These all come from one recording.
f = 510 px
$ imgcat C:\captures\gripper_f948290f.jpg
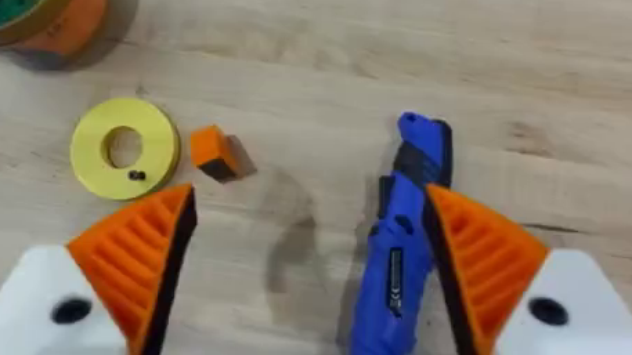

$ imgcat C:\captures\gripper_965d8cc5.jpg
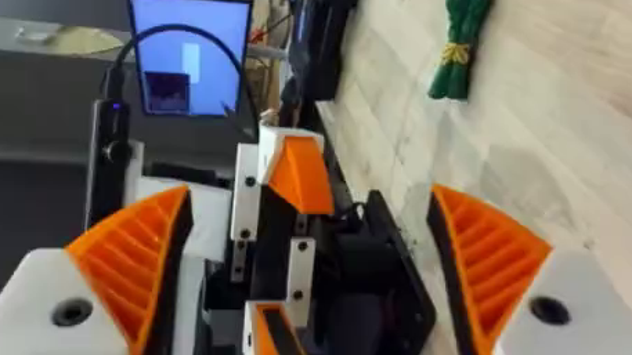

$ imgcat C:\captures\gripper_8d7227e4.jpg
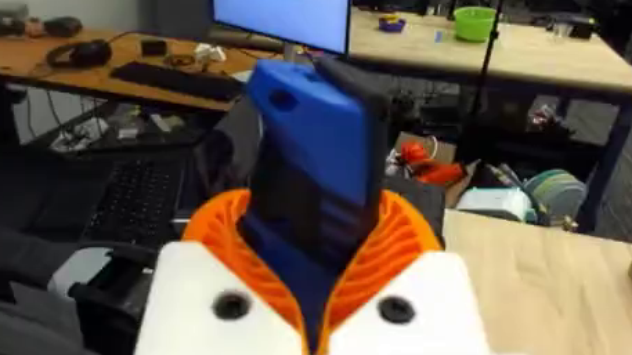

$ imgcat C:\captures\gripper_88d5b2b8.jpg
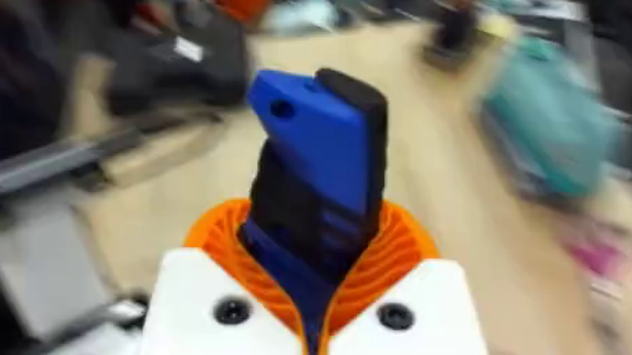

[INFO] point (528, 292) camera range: 59.1 cm
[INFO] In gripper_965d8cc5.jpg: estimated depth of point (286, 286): 39.0 cm
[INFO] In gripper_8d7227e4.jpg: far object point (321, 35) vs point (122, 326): point (321, 35)
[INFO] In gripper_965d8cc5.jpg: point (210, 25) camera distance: 159.3 cm
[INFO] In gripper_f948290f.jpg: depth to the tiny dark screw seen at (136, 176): 41.0 cm
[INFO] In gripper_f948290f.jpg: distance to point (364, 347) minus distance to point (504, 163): -5.9 cm
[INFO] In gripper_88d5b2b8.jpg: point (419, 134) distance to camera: 74.2 cm
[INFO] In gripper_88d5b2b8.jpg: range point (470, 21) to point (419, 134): 21.3 cm
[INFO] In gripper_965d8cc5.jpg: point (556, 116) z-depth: 33.4 cm
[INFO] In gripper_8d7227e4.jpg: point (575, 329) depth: 67.4 cm
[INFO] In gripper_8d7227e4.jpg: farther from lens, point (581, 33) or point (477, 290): point (581, 33)
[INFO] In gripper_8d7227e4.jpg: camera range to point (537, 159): 216.0 cm
